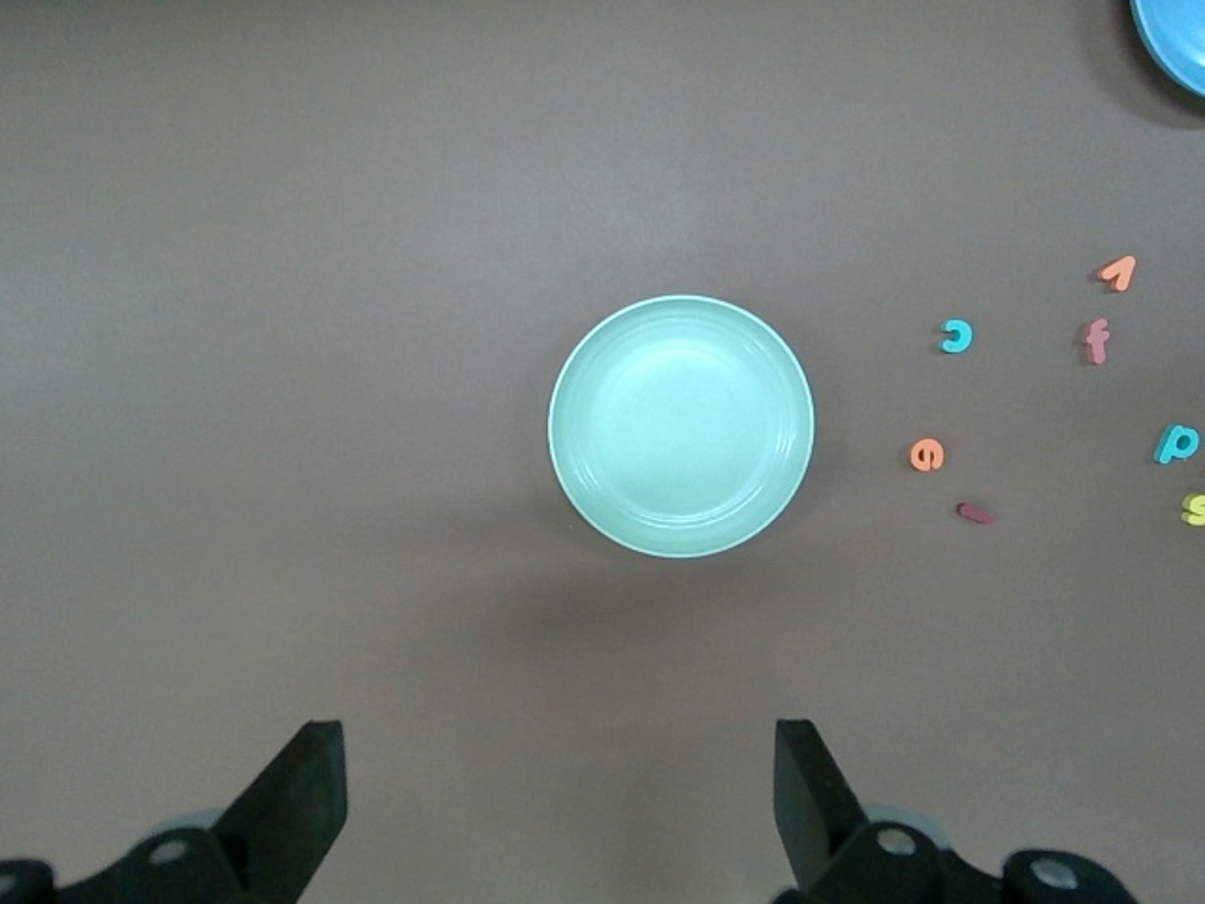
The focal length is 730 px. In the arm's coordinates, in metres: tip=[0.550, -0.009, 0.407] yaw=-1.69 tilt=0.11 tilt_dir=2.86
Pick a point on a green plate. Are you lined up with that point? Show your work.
Green plate: pixel (680, 413)
Going straight down, the gripper lands at: (604, 437)
Offset right in the image ≈ 0.058 m
Offset up in the image ≈ 0.017 m
Image right, in the arm's axes = (cos(yaw), sin(yaw)) = (cos(-1.69), sin(-1.69)) = (-0.119, -0.993)
Image up, in the arm's axes = (-sin(yaw), cos(yaw)) = (0.993, -0.119)
Move = offset right * image right + offset up * image up = 0.058 * (-0.119, -0.993) + 0.017 * (0.993, -0.119) = (0.010, -0.060) m
Goal = tip + move = (0.550, -0.009) + (0.010, -0.060) = (0.560, -0.069) m
Length of the move = sqrt(0.010^2 + (-0.060)^2) = 0.061 m
Lined up (within 0.02 m)? 0.061 >= 0.02, so no
